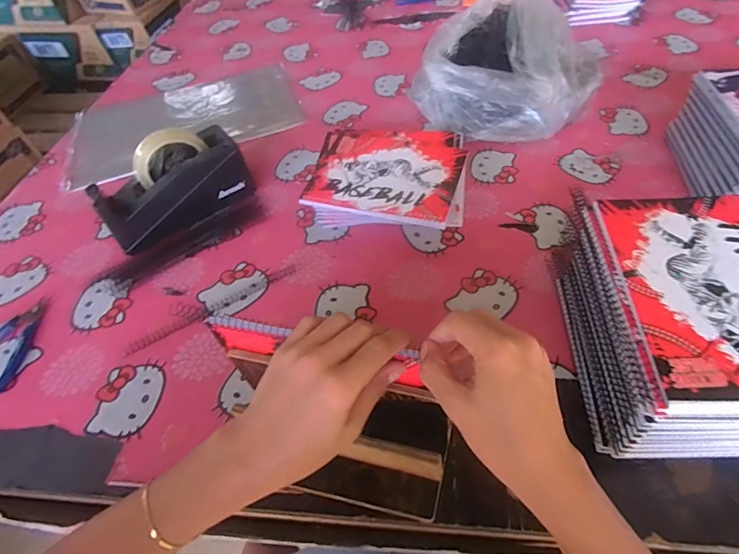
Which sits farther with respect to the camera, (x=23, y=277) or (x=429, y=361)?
(x=23, y=277)

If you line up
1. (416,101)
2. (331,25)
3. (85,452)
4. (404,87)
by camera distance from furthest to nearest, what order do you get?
(331,25), (404,87), (416,101), (85,452)

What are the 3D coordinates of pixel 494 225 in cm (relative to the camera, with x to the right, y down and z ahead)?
(18.1, -7.5, 62.2)

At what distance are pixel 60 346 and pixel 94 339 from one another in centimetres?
4.1

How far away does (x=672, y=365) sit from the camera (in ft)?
1.04

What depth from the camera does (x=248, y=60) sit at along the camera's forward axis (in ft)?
3.34

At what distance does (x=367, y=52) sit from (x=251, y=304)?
669mm

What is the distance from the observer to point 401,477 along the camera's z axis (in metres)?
0.45

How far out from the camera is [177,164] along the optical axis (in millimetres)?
643

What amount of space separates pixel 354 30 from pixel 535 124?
23.03 inches

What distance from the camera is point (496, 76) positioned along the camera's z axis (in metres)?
0.63

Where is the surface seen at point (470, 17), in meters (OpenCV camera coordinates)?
(0.173, -0.444, 0.706)

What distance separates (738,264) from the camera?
0.35 meters

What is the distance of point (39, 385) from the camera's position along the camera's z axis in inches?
22.75

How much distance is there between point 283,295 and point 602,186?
0.49 metres

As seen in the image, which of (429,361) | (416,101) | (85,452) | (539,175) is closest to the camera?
(429,361)

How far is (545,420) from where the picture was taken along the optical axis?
0.944 feet

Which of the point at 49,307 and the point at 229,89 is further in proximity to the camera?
the point at 229,89

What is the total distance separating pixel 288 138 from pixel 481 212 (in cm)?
38.4

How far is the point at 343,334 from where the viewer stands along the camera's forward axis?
0.34 m

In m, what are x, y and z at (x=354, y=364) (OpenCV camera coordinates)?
(-0.009, 0.060, 0.323)

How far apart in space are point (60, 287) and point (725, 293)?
781mm

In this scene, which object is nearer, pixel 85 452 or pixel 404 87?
pixel 85 452
